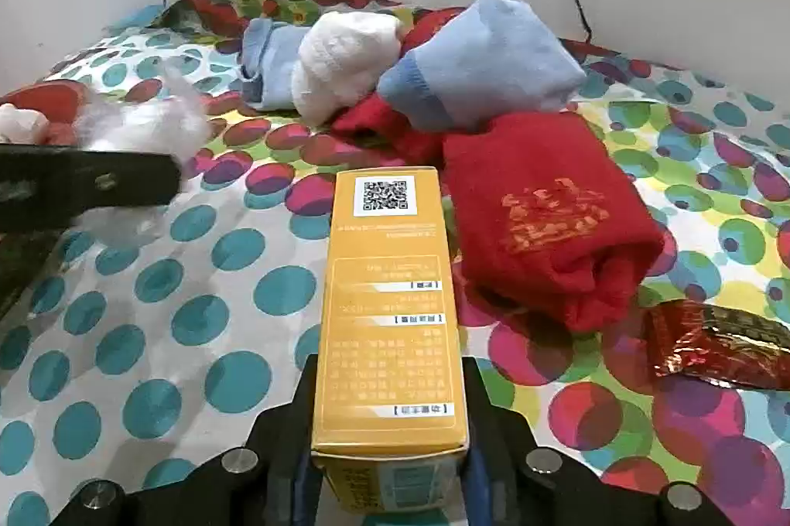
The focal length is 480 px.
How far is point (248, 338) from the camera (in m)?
0.165
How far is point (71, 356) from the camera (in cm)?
16.5
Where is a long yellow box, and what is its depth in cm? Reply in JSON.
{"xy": [390, 438], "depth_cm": 8.3}
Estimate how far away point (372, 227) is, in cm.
12.2
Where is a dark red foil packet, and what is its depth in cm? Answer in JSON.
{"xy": [699, 339], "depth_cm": 12.3}
